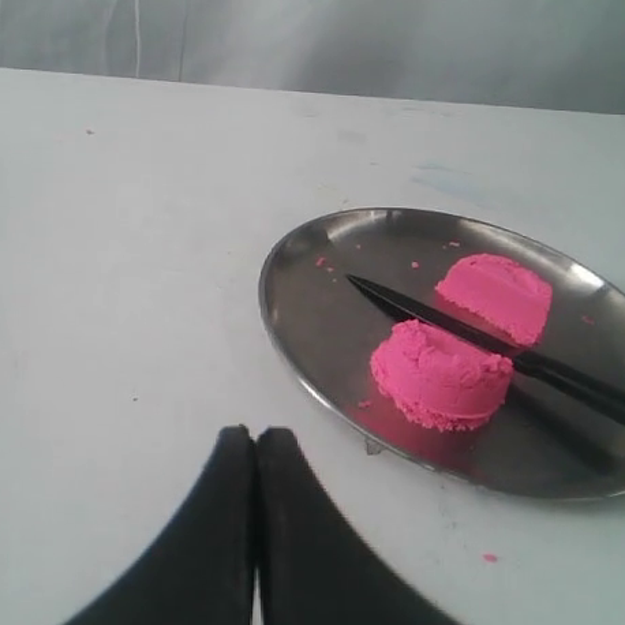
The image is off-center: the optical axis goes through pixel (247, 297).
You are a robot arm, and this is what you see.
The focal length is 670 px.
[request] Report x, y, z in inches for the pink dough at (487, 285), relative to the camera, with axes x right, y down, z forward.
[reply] [6.0, -0.3, 16.8]
